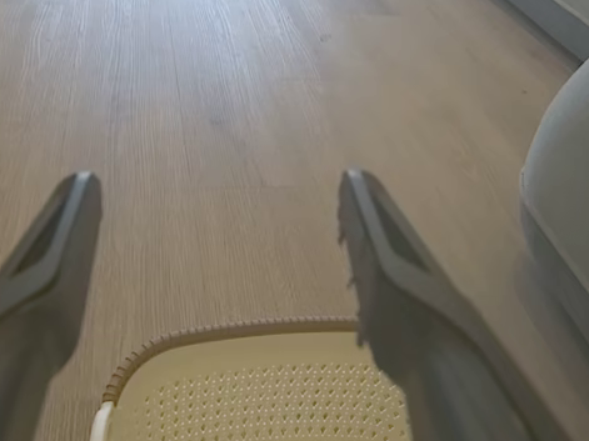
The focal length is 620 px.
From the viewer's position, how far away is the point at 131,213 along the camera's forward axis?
0.80 m

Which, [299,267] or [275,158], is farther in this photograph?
[275,158]

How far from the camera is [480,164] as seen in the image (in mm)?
996

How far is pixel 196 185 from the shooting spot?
2.814 feet

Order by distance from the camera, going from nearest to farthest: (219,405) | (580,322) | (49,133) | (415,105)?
(219,405)
(580,322)
(49,133)
(415,105)

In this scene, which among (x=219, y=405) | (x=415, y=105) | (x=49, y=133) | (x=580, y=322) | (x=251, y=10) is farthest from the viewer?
(x=251, y=10)

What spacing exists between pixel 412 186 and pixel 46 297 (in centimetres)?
86.3

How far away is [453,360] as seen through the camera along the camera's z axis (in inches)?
3.04

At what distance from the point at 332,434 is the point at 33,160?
1.782ft

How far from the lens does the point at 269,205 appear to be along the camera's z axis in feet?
2.78

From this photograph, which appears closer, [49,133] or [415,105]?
[49,133]

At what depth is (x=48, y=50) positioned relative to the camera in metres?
1.06

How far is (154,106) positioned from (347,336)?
59.6 centimetres

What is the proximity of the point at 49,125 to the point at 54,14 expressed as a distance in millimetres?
392

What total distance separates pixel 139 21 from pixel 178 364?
2.897ft

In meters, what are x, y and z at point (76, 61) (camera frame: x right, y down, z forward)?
(-0.391, -0.281, 1.048)

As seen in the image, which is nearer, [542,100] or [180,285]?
[180,285]

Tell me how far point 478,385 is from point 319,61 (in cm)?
113.9

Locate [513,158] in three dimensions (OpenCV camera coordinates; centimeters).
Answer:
(34.9, -10.2, 101.9)

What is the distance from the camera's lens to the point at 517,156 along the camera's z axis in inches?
40.42

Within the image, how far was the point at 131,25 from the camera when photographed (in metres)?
1.18

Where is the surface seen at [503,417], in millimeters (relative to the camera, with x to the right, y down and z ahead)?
(22, 21, 71)

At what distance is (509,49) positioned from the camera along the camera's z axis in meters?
1.33
